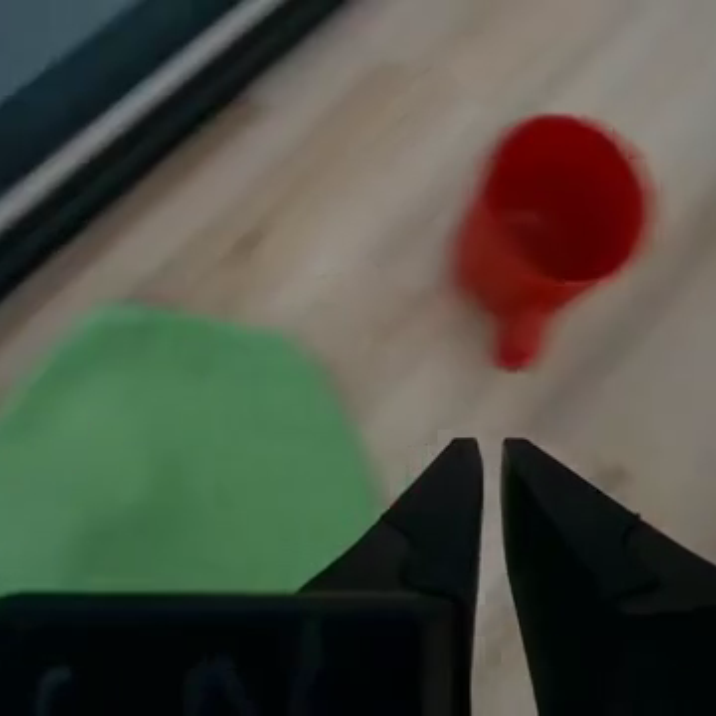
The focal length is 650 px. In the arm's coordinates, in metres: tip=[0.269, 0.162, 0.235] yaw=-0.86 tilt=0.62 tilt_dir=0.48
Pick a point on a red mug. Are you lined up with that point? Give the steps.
Red mug: at (559, 215)
Going straight down, the gripper lands at: (391, 514)
Error right in the image ≈ 0.090 m
Error up in the image ≈ 0.166 m
Image right, in the arm's axes = (cos(yaw), sin(yaw)) = (cos(-0.86), sin(-0.86)) = (0.652, -0.758)
Image up, in the arm's axes = (-sin(yaw), cos(yaw)) = (0.758, 0.652)
Move = error right × image right + error up × image up = 0.090 × (0.652, -0.758) + 0.166 × (0.758, 0.652) = (0.185, 0.040) m
Goal = tip + move = (0.269, 0.162) + (0.185, 0.040) = (0.454, 0.202) m
Distance to move = √(0.185² + 0.040²) = 0.189 m
Lined up (within 0.02 m)? 0.189 ≥ 0.02, so no
